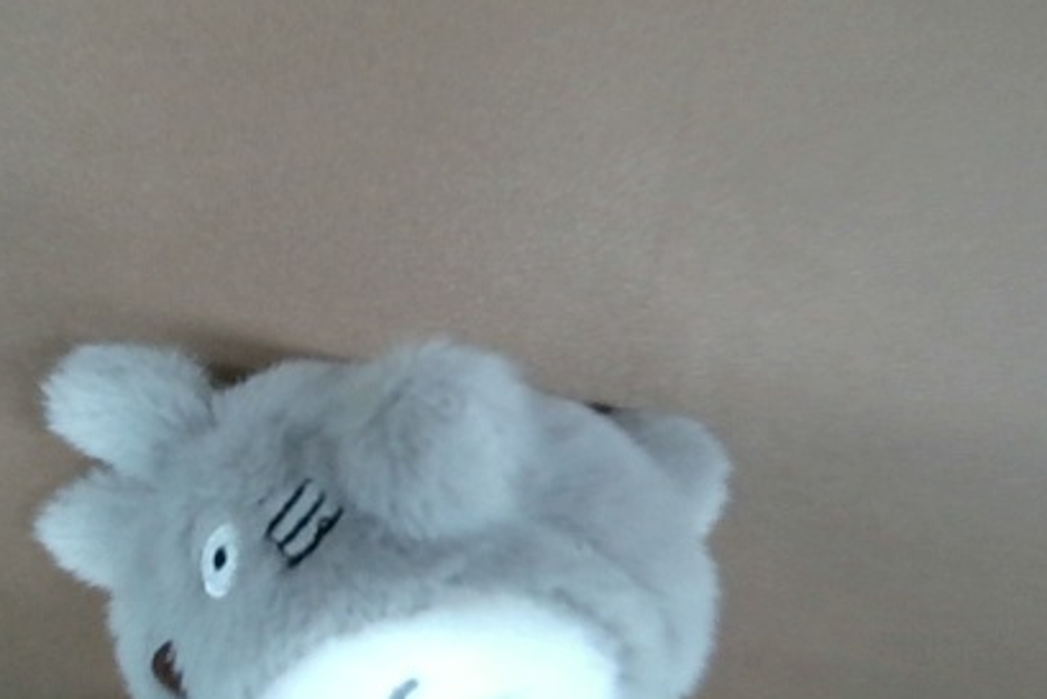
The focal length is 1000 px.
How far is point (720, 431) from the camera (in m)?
0.205
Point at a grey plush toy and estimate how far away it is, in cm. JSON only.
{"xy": [390, 615], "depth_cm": 11.9}
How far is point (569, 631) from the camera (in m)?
0.123
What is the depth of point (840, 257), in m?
0.205
